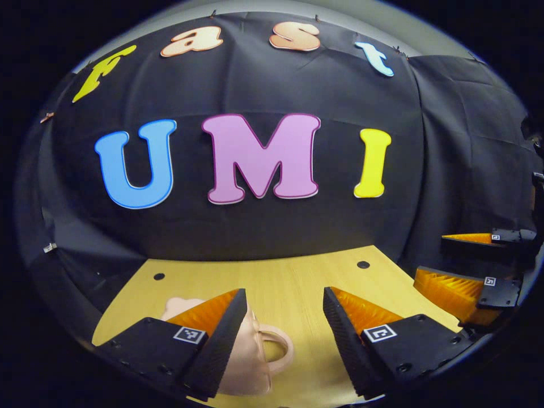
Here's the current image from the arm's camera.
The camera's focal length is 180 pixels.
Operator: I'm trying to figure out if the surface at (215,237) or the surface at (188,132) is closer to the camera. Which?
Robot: The surface at (188,132)
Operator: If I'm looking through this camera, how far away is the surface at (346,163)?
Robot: 58.8 cm
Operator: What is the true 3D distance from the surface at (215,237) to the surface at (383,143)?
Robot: 75.8 cm
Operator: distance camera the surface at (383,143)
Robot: 56.5 cm
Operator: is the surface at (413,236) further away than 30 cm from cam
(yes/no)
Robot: Yes
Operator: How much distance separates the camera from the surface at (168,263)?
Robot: 67.5 cm
